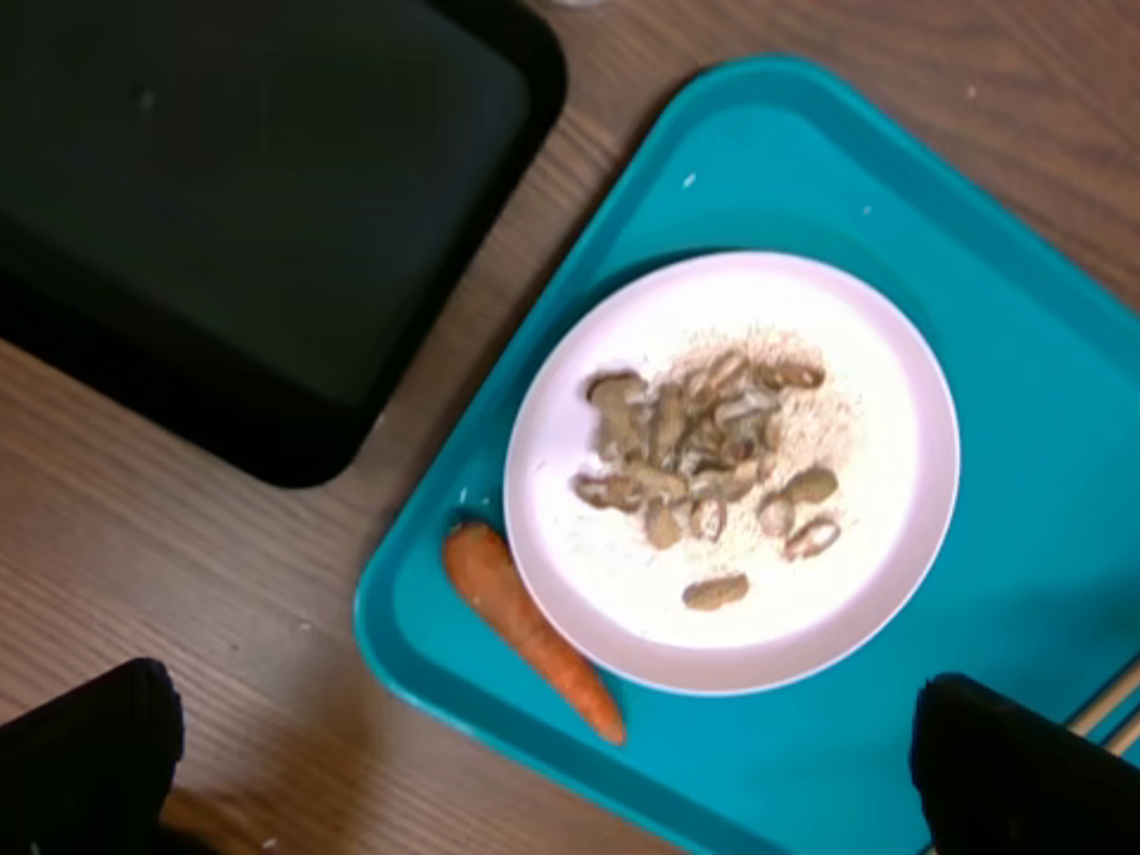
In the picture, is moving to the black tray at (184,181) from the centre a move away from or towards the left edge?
Towards.
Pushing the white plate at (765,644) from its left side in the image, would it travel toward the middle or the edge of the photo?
The edge.
